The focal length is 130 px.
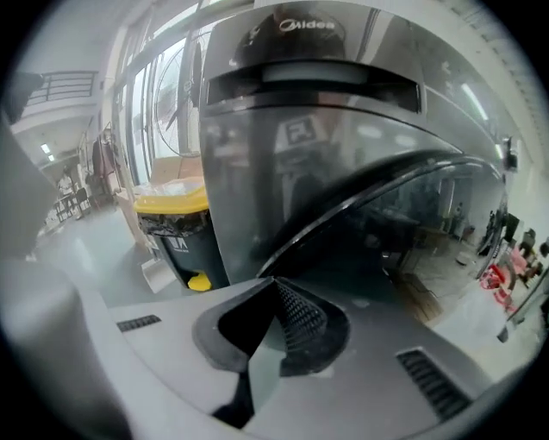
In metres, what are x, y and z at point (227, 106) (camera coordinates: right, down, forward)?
(-0.043, -0.102, 0.091)

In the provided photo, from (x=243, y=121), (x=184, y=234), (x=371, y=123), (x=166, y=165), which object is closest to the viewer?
(x=371, y=123)

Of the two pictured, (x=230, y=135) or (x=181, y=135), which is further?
(x=181, y=135)

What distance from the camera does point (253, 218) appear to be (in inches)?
5.45

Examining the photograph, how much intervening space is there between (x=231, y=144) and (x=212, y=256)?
53.9 centimetres

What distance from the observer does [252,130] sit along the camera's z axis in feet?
0.316

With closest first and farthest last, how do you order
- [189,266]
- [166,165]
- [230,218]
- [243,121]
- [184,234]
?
[243,121]
[230,218]
[184,234]
[189,266]
[166,165]

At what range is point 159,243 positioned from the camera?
475 millimetres

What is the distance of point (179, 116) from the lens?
561mm

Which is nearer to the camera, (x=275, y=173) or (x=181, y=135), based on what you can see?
(x=275, y=173)

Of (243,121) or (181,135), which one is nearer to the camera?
(243,121)

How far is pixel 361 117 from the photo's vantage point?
7.1 centimetres

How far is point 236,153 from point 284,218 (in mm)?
77

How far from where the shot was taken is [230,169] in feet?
0.389

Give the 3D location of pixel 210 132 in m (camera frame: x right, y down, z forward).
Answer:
(-0.063, -0.085, 0.105)

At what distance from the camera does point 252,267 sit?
0.176m

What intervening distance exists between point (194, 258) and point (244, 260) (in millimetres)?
495

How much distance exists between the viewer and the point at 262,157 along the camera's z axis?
0.347 ft

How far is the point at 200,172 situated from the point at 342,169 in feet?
4.224

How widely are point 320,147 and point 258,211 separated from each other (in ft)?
0.268

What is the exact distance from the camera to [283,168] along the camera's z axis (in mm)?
106

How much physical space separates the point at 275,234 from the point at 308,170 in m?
0.073

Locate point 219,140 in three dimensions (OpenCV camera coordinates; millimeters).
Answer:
(-53, -75, 107)
